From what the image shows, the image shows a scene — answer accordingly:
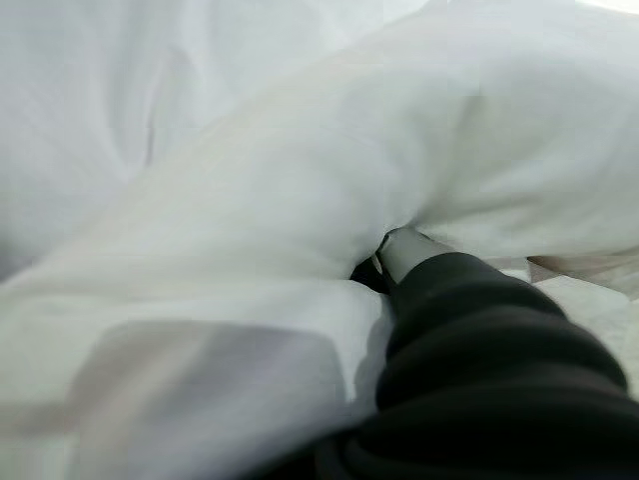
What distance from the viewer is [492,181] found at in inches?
4.27

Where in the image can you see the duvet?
[251,200]

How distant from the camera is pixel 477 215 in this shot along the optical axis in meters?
0.113

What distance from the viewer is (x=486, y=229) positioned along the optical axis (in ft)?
0.381
